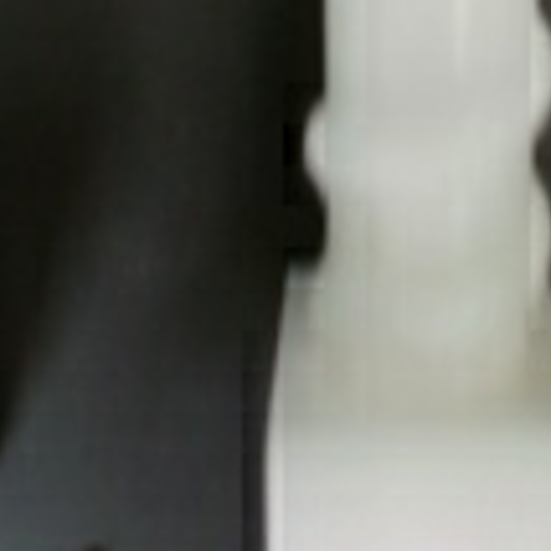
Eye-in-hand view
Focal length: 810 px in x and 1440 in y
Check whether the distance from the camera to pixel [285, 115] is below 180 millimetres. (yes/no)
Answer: Yes.
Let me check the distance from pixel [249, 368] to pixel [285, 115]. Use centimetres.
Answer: 1.8 centimetres or so.
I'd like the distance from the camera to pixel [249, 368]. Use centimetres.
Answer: 10.1 centimetres.
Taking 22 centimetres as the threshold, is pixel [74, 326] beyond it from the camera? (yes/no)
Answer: No.
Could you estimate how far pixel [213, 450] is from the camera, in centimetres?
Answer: About 10.3 centimetres.
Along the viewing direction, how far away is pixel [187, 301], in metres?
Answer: 0.100 metres, roughly.
